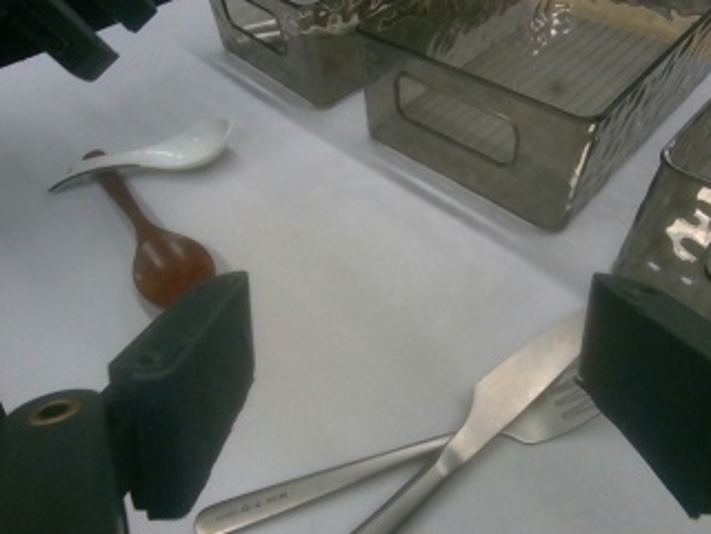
For the spot at (254, 181) versus the fork near (503, 406), closer to the camera is the fork near (503, 406).
The camera is separated from the spot at (469, 414) by 20.2 centimeters.
The depth of the spot at (254, 499) is 19.7 centimeters.
The distance between the lens and the spot at (452, 457) is 19.4 centimeters.
The spot at (303, 70) is at a depth of 35.0 centimeters.
The spot at (563, 239) is at a depth of 26.7 centimeters.
